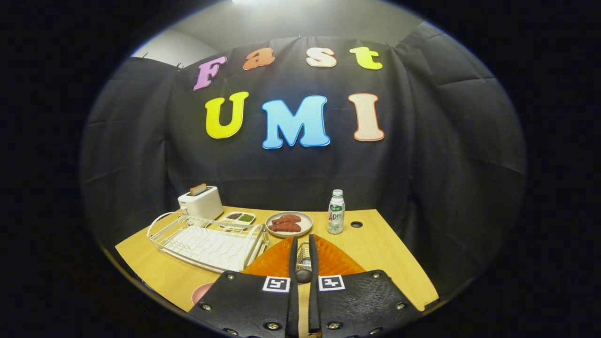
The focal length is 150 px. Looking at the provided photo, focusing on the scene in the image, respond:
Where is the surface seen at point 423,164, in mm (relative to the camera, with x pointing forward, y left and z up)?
(627, -615, 63)

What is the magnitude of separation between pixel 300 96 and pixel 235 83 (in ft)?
1.436

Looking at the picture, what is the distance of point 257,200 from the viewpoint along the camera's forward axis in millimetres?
810

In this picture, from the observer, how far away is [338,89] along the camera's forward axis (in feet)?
2.219

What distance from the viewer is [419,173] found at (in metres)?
0.666

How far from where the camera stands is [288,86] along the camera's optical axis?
0.694m

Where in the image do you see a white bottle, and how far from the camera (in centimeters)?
[335,212], 51.6 centimeters

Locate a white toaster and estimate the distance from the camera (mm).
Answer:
(201, 202), 550 mm

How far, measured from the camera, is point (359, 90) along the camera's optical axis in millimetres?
665

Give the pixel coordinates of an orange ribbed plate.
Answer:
[331,260]

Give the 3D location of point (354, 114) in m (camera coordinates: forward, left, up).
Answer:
(0.691, -0.247, 0.348)

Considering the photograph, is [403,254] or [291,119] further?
[291,119]

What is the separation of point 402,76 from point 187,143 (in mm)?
1454

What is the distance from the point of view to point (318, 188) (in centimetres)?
77.0

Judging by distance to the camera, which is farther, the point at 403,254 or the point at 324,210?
the point at 324,210

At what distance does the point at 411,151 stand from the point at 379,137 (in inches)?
8.71

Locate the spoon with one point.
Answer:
(303, 275)

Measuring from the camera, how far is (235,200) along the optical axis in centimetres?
82.0

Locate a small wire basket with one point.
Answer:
[304,253]

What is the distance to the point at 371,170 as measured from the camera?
73.0 centimetres

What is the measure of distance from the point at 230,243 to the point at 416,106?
1.148 meters

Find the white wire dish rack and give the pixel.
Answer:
[206, 239]

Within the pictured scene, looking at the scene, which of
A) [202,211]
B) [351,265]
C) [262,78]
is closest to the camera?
[351,265]
